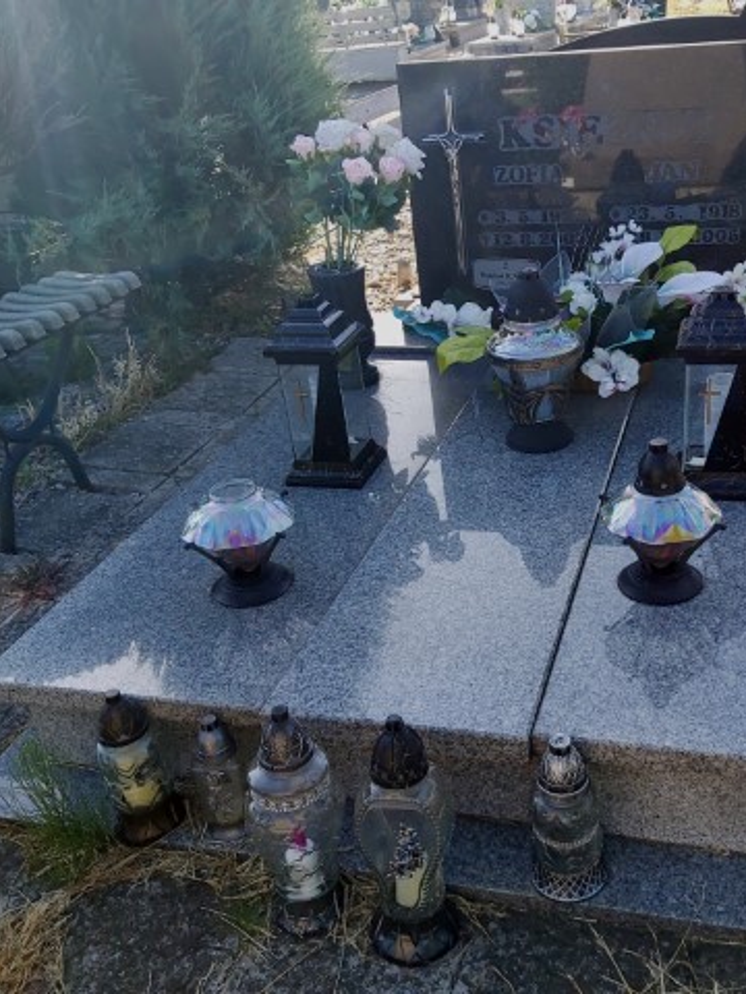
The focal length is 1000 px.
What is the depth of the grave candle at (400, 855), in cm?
130.8
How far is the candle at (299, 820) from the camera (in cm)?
135.0
